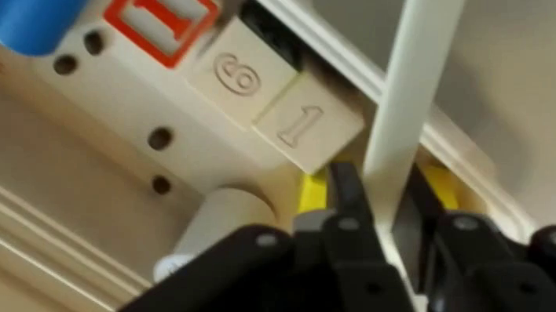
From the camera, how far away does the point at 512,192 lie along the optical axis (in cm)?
25.6

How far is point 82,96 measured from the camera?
253 mm

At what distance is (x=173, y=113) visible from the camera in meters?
0.251

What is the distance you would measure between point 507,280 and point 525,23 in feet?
0.463

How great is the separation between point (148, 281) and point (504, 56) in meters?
0.180

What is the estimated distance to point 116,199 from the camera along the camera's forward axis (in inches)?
10.67

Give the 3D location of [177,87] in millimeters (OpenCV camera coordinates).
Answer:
(-43, -29, 242)

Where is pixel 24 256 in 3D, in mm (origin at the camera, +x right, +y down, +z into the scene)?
(-111, 44, 251)

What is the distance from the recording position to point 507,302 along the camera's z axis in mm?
95

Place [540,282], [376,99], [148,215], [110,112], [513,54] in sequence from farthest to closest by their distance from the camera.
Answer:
[148,215] > [110,112] > [513,54] > [376,99] > [540,282]

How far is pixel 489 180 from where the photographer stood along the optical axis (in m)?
0.197

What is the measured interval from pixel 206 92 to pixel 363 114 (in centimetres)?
5.9

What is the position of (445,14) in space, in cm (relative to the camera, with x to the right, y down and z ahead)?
(3.8, -3.2, 13.0)

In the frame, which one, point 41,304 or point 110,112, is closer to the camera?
point 110,112

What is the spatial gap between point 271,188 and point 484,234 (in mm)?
151

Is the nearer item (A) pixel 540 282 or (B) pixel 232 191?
(A) pixel 540 282

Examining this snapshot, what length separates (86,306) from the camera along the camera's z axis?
0.293 m

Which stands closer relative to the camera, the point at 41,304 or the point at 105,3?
the point at 105,3

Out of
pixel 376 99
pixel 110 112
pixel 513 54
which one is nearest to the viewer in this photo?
pixel 376 99

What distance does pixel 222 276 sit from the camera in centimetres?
10.7

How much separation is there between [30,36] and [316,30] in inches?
4.27

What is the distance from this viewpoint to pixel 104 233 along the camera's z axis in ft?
0.860

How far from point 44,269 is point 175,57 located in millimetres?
122
